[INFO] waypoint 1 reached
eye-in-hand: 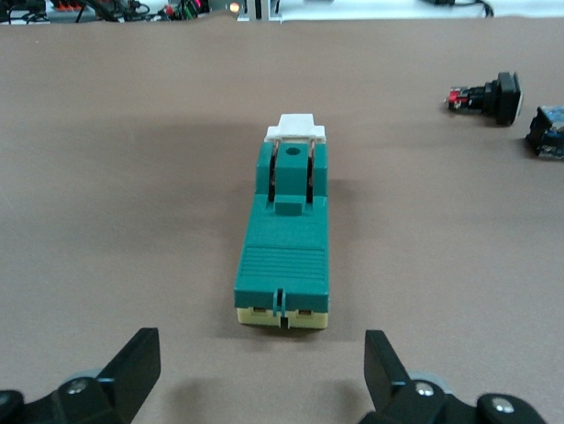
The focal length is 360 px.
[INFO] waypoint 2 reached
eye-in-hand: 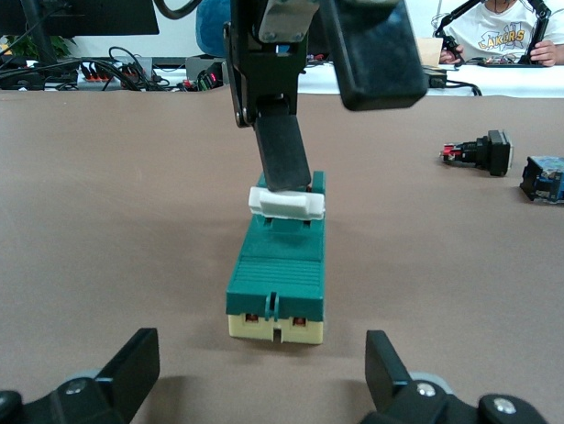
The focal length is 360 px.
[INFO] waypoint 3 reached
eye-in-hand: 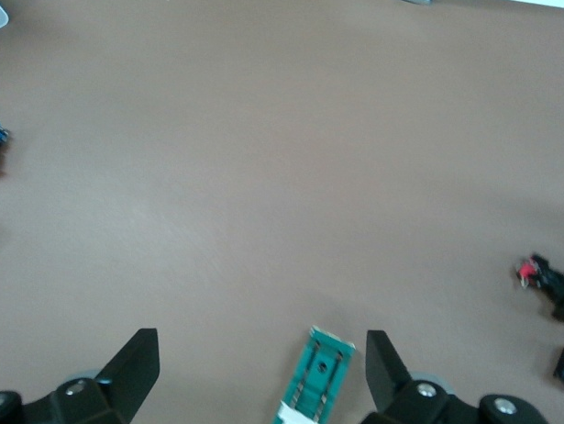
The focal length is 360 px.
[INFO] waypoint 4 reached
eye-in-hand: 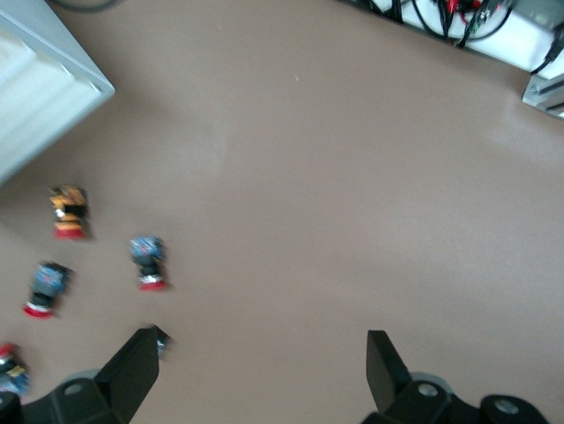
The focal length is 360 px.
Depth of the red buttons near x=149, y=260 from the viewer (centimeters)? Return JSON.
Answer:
{"result_cm": 51.6}
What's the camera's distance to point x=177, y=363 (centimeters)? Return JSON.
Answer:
{"result_cm": 54.7}
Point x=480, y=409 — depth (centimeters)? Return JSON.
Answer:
{"result_cm": 9.8}
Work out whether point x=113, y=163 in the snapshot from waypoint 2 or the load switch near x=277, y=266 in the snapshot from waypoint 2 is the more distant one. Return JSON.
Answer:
{"result": "point x=113, y=163 in the snapshot from waypoint 2"}
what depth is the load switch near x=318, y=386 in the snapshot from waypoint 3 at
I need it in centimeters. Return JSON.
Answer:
{"result_cm": 30.3}
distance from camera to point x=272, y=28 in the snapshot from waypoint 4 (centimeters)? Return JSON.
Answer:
{"result_cm": 52.9}
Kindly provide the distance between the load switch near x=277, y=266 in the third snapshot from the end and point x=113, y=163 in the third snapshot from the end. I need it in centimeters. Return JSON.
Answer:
{"result_cm": 27.7}
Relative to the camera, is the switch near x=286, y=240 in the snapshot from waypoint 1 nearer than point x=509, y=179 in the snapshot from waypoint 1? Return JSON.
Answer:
{"result": true}
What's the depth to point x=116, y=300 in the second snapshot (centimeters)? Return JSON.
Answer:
{"result_cm": 18.9}
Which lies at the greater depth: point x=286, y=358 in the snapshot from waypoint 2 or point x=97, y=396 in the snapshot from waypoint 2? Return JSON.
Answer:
{"result": "point x=286, y=358 in the snapshot from waypoint 2"}
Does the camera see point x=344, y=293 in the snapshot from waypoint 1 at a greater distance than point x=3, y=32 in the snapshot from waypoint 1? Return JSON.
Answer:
{"result": false}
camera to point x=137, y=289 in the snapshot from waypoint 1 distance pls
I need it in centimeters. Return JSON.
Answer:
{"result_cm": 19.5}
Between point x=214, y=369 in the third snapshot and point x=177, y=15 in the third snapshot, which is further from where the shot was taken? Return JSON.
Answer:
{"result": "point x=177, y=15 in the third snapshot"}
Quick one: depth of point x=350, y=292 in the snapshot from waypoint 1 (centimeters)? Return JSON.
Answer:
{"result_cm": 19.0}
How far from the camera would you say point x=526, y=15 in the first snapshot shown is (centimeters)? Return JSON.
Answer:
{"result_cm": 63.9}
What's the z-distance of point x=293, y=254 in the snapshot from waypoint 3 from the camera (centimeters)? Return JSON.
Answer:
{"result_cm": 39.7}
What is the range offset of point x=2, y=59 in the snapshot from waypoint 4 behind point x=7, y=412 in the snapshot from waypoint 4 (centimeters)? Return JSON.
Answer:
{"result_cm": 27.5}
